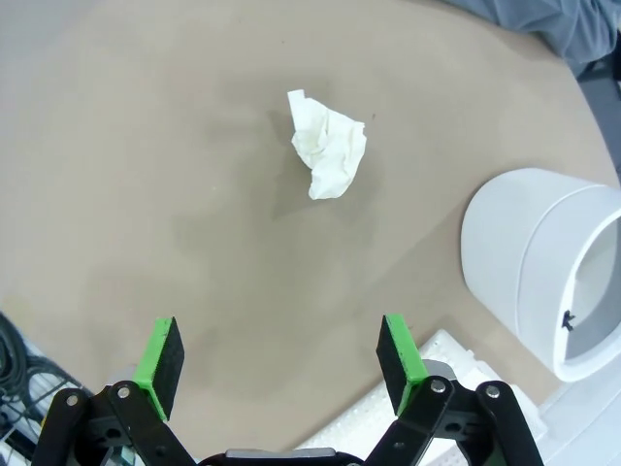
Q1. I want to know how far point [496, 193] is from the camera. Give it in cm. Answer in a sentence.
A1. The camera is separated from point [496, 193] by 25.8 cm.

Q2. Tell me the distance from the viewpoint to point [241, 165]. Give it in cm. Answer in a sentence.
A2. From where the picture was taken, point [241, 165] is about 25.6 cm away.

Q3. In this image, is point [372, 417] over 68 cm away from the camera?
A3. no

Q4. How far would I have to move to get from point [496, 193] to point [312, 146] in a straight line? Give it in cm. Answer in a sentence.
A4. In the real scene, point [496, 193] and point [312, 146] are separated by 15.2 cm, point to point.

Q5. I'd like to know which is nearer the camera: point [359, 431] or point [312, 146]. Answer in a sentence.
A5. Of the two, point [359, 431] and point [312, 146], the one nearest the camera is point [312, 146].

